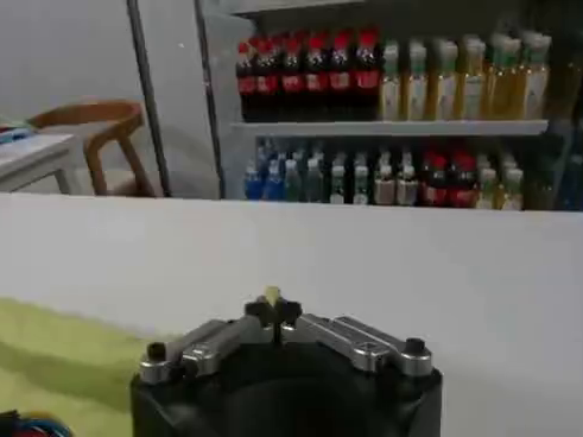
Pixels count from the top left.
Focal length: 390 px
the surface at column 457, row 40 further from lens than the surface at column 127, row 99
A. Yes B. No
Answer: B
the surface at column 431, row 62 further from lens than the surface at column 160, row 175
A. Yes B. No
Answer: B
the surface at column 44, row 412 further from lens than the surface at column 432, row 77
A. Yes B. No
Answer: B
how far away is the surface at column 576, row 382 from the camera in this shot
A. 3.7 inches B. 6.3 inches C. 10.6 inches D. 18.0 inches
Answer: C
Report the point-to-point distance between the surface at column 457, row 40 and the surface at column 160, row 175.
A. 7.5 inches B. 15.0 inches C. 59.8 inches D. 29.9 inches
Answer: C
